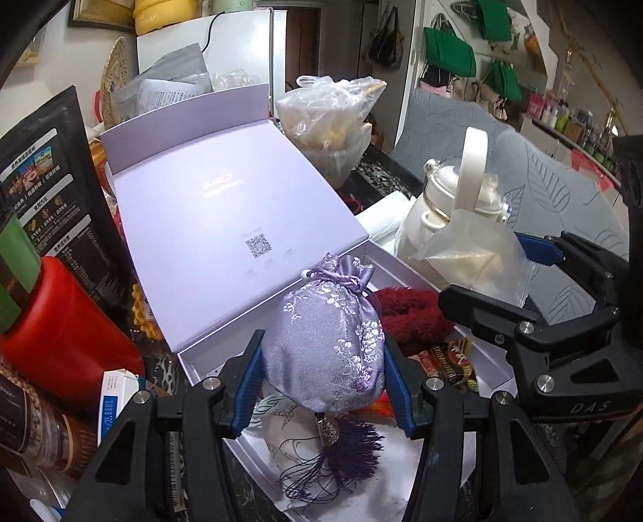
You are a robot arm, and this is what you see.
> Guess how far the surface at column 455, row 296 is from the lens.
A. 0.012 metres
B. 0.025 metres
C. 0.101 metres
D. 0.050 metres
C
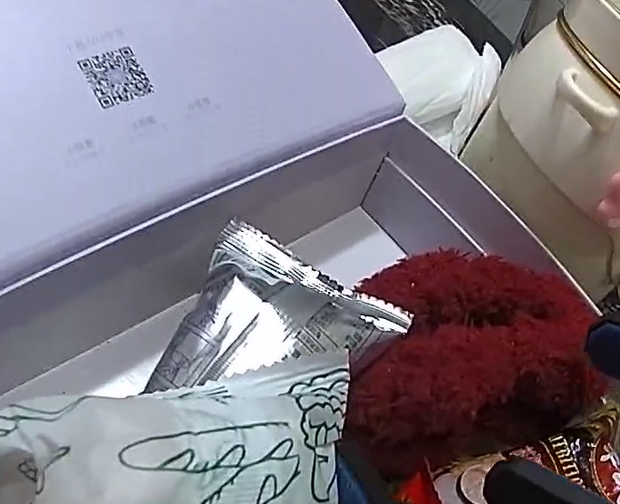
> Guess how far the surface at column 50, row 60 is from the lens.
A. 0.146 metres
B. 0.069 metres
A
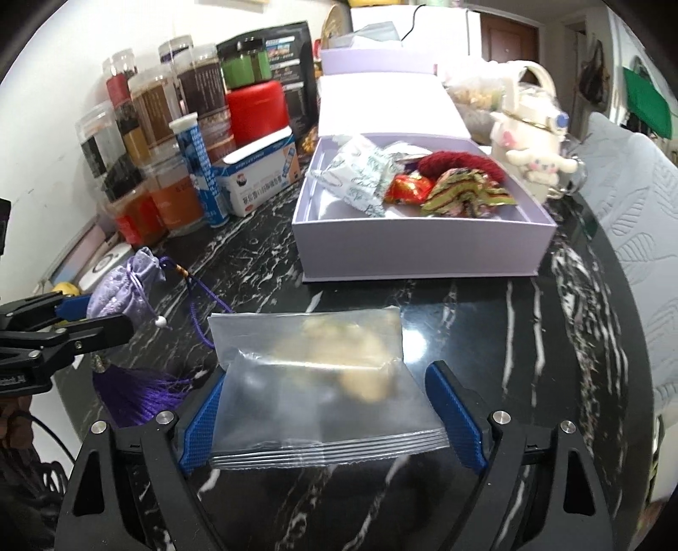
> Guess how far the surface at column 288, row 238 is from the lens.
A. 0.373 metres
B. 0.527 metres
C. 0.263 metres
C
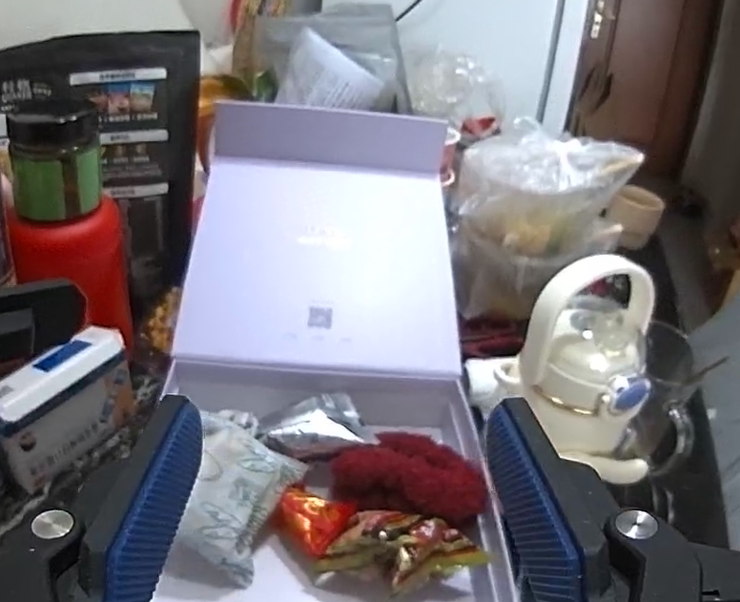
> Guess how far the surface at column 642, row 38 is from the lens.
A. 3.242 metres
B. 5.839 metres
A
